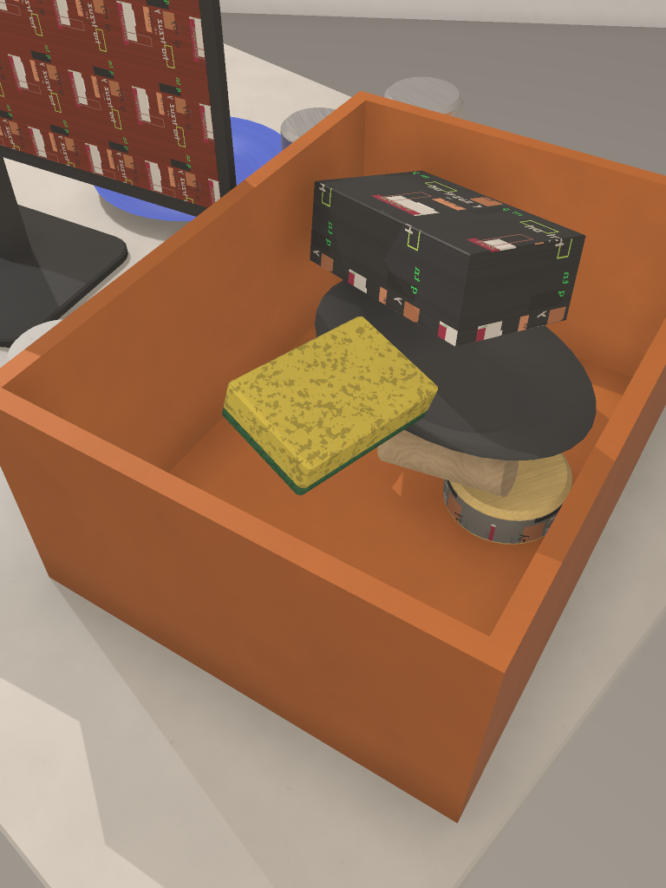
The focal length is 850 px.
- is the sponge located at (328,403) thinner than 20 cm across
- Yes.
- How far is it from the box located at (445,254) over to the cylinder located at (449,463)? Reply in plain English.
- Straight-line distance, the box located at (445,254) to the cylinder located at (449,463): 13.2 cm.
- How much distance separates the camera from the box located at (445,254)? Use a full sentence.
- The range from the camera to the box located at (445,254) is 52.1 cm.
- I'm curious how long the box located at (445,254) is. Use a full sentence.
- Taking its longest dimension, the box located at (445,254) measures about 19.8 cm.
